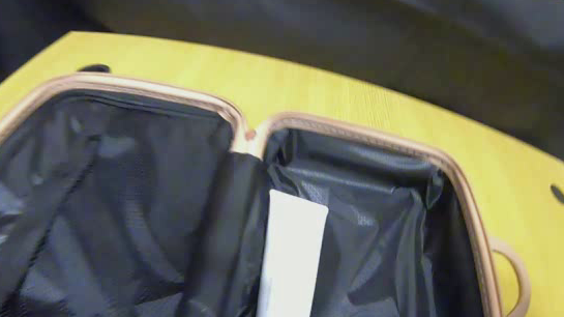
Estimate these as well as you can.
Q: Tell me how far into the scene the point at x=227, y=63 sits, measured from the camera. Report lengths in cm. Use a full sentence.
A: The point at x=227, y=63 is at a depth of 47.5 centimetres.
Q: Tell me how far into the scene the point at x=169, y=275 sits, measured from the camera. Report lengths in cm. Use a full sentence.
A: The point at x=169, y=275 is at a depth of 19.2 centimetres.
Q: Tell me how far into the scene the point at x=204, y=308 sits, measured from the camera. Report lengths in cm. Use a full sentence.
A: The point at x=204, y=308 is at a depth of 16.3 centimetres.
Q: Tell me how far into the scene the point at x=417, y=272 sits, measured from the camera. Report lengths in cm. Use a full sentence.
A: The point at x=417, y=272 is at a depth of 26.2 centimetres.
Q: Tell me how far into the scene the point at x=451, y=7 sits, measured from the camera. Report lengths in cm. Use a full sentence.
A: The point at x=451, y=7 is at a depth of 38.4 centimetres.
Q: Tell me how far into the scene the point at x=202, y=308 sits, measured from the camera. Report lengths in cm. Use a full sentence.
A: The point at x=202, y=308 is at a depth of 16.2 centimetres.
